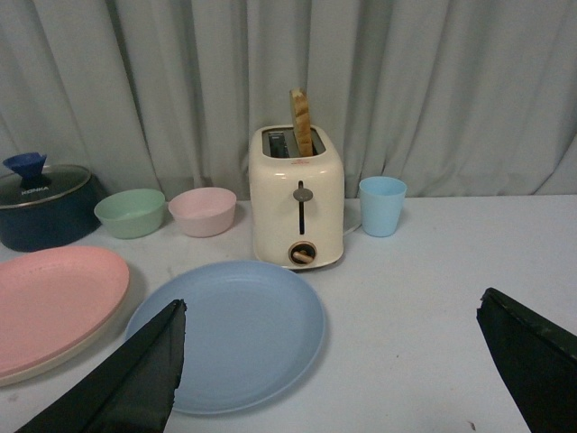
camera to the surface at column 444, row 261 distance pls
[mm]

Close to 550 mm.

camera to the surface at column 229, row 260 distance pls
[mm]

Close to 563 mm.

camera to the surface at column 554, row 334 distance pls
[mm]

Close to 77 mm.

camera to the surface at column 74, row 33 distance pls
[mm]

Close to 531 mm.

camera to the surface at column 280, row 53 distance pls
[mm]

Close to 565 mm.

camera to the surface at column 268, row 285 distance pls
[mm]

Close to 495 mm.

